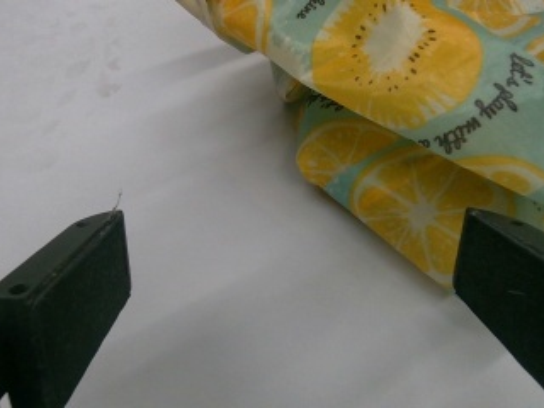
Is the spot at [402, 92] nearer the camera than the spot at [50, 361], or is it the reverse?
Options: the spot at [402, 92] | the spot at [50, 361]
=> the spot at [50, 361]
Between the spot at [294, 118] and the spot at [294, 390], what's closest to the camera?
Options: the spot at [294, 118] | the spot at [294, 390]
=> the spot at [294, 390]
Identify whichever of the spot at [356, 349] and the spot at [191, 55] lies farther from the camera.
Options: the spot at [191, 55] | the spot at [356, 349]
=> the spot at [191, 55]
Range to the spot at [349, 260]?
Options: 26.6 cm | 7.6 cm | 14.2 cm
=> 14.2 cm
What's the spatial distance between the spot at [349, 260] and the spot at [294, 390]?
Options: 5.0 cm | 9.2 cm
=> 5.0 cm
